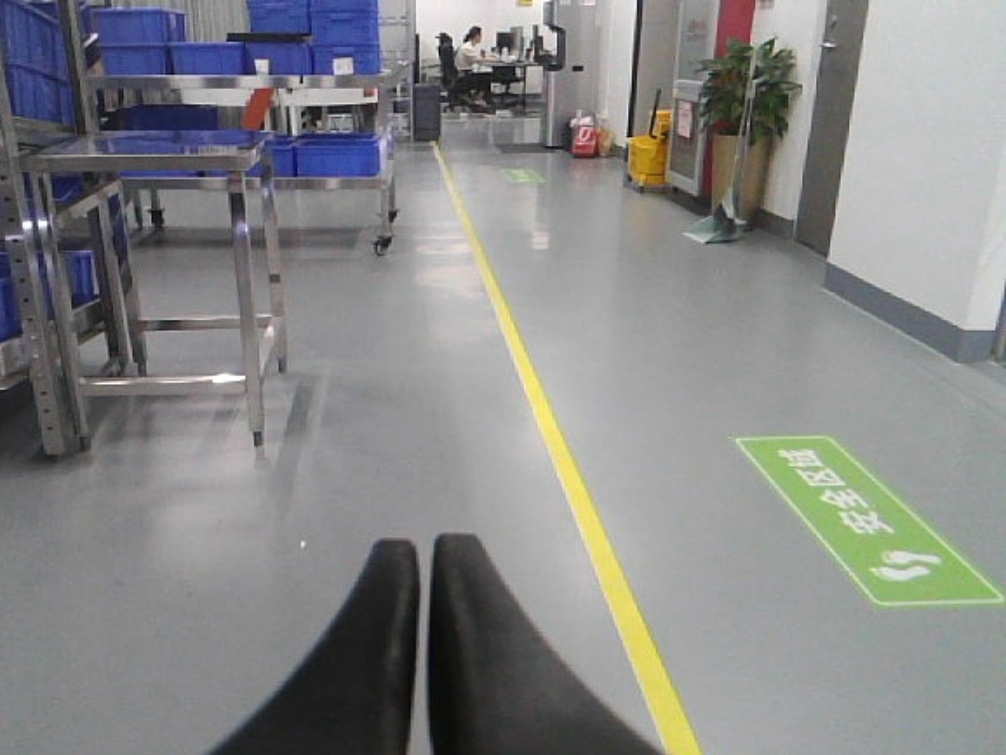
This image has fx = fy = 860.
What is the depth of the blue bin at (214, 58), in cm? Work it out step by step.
Real span ≈ 36.7 cm
Opposite edges: (171, 58), (246, 58)
Span in the image = 246 - 171 = 75 px
Depth = focal length * real span / span in the image = 860 * 36.7 / 75 = 420.8 cm
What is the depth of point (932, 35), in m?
2.978
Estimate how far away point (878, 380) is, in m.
2.743
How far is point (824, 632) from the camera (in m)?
1.583
